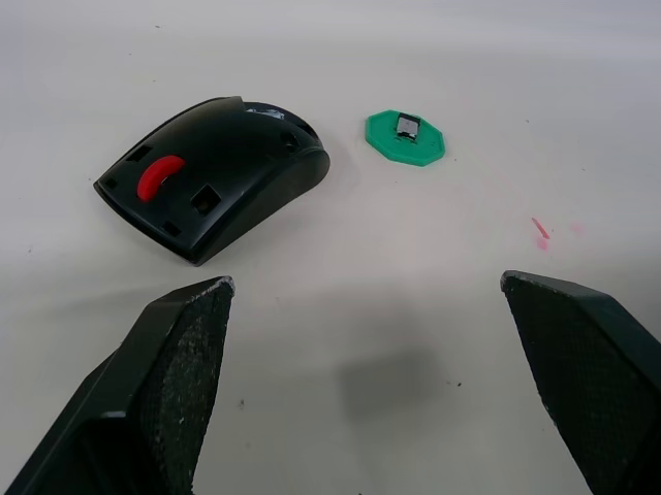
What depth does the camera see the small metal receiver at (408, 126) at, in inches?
9.1 inches

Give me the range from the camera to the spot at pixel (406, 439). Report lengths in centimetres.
12.5 centimetres

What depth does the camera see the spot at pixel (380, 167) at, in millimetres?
212 millimetres

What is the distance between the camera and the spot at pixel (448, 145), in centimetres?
23.7 centimetres

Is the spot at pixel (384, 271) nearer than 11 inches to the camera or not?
Yes

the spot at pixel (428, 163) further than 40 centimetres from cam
No

